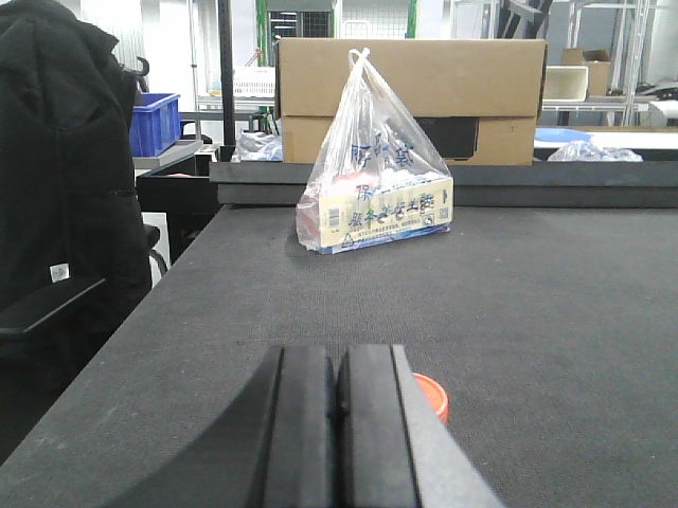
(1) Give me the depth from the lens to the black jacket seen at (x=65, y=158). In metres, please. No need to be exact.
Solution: 0.90 metres
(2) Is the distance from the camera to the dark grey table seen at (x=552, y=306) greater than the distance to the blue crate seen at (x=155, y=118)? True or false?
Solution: false
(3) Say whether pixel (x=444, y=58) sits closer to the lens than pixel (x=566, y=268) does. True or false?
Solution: false
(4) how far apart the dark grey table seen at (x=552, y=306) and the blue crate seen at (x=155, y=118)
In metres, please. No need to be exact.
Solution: 1.18 metres
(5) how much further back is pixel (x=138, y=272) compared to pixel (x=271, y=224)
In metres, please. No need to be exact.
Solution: 0.17 metres
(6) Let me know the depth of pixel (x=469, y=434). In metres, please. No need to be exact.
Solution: 0.35 metres
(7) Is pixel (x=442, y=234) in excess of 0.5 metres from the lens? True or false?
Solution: true
